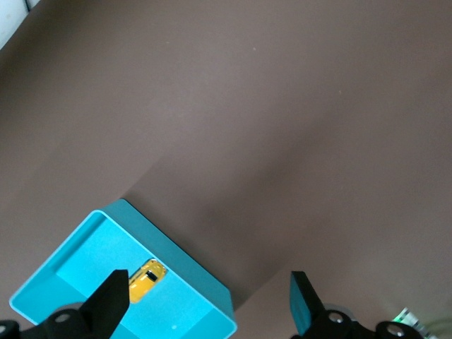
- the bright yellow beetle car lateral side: Left.
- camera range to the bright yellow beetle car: 21 in.
